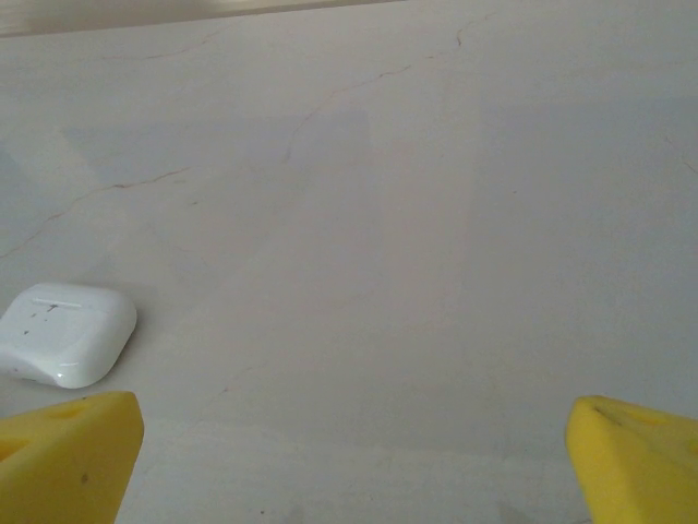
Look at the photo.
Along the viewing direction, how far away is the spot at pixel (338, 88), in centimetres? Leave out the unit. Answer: 29.5
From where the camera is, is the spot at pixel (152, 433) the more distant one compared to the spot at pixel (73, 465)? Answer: yes
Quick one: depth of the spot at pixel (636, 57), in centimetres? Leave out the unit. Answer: 26.9
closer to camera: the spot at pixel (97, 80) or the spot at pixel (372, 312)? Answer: spot at pixel (372, 312)
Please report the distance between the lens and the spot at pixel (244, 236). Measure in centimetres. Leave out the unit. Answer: 22.2
